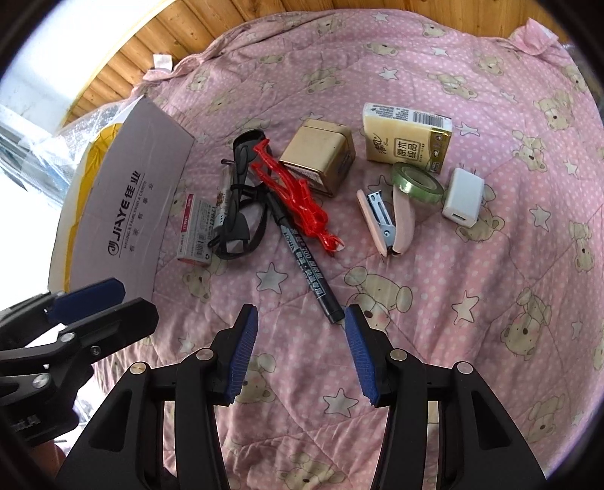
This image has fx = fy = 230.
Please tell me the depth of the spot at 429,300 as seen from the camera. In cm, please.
15.8 centimeters.
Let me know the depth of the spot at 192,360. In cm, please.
7.1 centimeters.
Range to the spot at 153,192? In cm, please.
25.2 centimeters.
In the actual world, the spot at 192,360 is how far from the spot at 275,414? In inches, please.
5.9 inches.
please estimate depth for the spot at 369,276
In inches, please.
7.1 inches.
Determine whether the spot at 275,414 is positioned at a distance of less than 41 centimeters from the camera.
Yep.
